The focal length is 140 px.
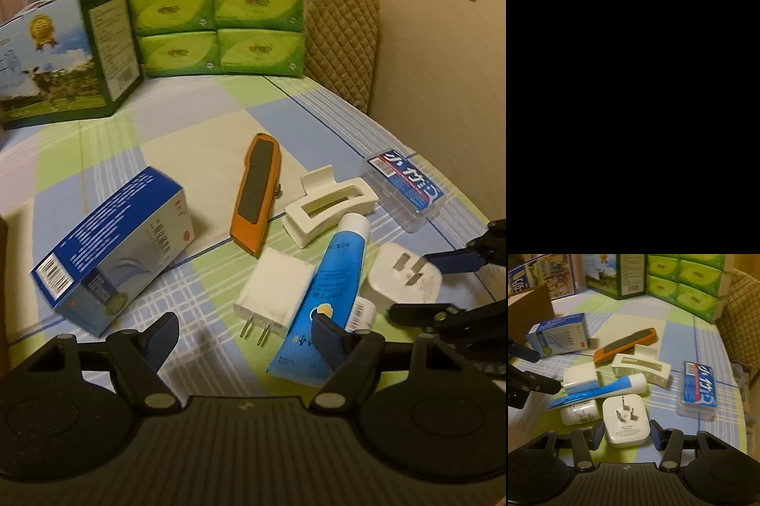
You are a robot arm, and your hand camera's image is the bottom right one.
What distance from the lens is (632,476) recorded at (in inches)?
1.93

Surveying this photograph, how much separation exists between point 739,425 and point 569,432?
25.1 cm

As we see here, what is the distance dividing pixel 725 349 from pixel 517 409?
43.7cm

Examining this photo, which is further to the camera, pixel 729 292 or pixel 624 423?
pixel 729 292

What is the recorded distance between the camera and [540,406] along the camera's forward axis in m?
0.19

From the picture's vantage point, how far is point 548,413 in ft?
0.60

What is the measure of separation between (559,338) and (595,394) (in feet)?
0.47

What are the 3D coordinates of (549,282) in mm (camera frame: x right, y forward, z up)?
(-328, 409, 399)

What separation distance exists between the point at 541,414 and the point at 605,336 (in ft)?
0.66

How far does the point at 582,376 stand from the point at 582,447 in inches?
5.57

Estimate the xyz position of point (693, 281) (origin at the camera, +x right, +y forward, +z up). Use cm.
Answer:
(16.9, 31.0, 27.4)

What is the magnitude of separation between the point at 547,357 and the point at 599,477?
0.28m

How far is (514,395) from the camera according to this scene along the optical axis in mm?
83

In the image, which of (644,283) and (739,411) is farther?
(644,283)

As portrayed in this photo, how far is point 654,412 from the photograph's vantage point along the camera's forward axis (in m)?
0.19

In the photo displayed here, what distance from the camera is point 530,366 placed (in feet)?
0.80

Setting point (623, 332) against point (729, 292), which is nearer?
point (623, 332)

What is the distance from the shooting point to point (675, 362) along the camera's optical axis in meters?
0.25

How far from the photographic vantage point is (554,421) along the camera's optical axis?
0.17 meters

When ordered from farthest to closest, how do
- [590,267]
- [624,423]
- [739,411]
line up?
[590,267]
[739,411]
[624,423]

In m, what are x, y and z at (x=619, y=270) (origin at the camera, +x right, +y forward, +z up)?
(-0.038, 0.348, 0.335)

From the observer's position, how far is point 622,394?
18.4 centimetres

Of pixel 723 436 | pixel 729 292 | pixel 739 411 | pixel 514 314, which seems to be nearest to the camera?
pixel 723 436
